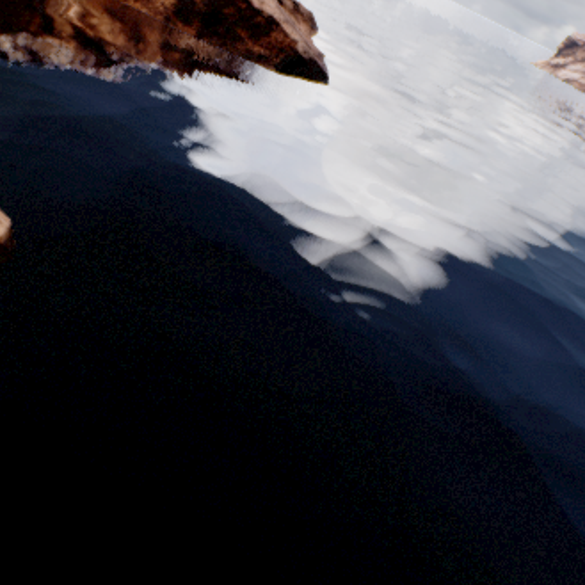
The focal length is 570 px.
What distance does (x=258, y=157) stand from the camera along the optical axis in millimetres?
22153

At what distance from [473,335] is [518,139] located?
37451mm

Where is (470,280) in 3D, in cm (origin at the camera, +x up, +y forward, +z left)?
(64, 2225, -660)

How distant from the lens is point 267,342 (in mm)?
14021

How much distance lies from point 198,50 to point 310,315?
2063cm

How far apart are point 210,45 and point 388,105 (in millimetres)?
13916

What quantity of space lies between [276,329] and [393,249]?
8243mm

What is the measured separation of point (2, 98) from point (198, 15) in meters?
18.3

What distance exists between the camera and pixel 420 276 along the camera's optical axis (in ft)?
67.4

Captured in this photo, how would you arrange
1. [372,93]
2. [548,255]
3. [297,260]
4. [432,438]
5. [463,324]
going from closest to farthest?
[432,438] → [297,260] → [463,324] → [548,255] → [372,93]

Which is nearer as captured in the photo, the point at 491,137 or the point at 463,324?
the point at 463,324

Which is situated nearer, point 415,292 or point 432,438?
point 432,438

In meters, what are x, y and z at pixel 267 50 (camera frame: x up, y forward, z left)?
(14.77, 32.70, 1.47)

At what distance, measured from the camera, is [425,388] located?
614 inches

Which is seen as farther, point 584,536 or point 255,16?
point 255,16

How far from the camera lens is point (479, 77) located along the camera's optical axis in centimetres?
7607

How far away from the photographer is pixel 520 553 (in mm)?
12937

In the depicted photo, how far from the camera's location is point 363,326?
16435 mm

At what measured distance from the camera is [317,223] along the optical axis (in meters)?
20.0

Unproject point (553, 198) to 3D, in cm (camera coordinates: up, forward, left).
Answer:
(647, 3859, -1714)

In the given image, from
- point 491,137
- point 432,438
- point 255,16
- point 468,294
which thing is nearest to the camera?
point 432,438

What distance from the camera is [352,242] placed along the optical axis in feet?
66.1

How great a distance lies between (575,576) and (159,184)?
13734 mm
